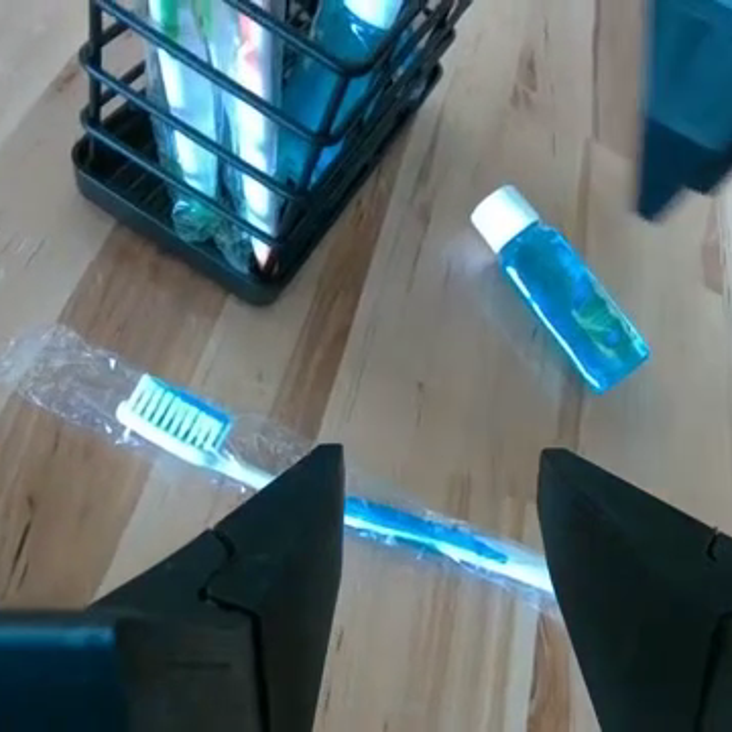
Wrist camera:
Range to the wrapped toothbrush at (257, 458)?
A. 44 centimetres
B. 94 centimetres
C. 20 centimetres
C.
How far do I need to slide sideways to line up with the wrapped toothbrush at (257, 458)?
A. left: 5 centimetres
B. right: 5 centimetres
A.
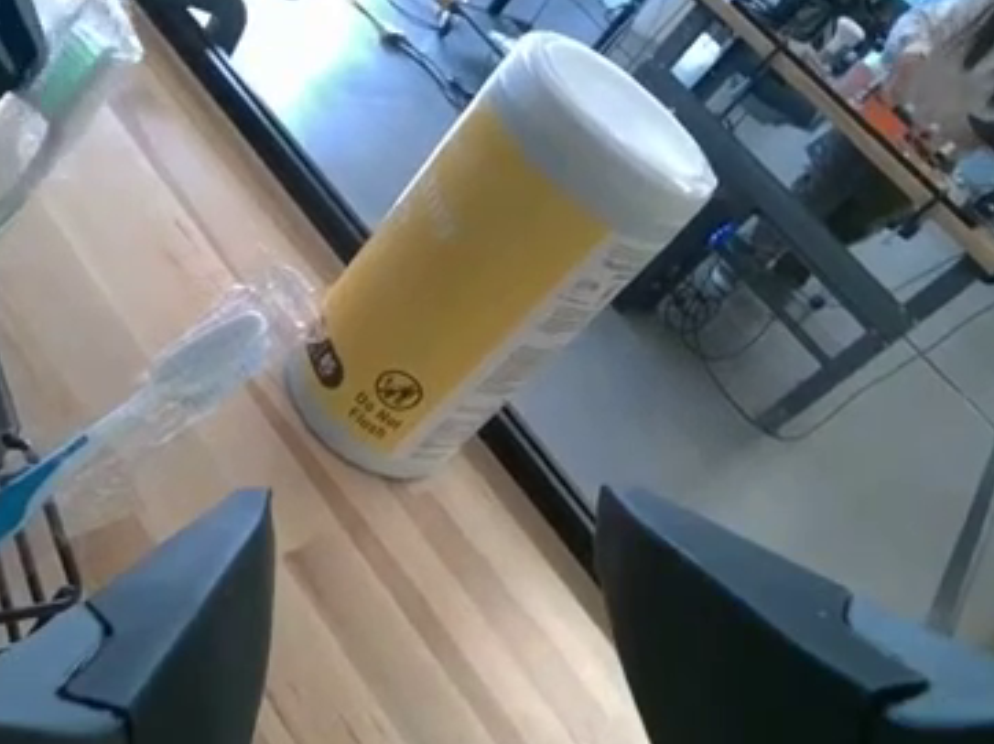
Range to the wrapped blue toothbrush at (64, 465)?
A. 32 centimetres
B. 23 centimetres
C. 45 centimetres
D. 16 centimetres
B.
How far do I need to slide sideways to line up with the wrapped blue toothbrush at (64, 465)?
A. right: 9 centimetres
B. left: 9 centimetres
B.
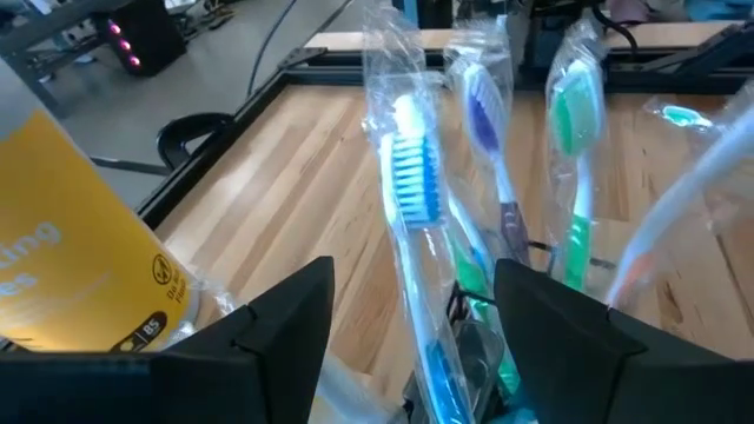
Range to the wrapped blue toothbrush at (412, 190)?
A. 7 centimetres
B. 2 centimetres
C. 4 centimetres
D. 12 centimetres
D.
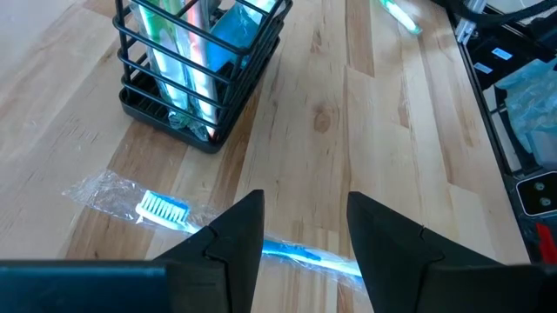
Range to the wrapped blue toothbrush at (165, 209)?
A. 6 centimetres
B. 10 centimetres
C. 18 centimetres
C.
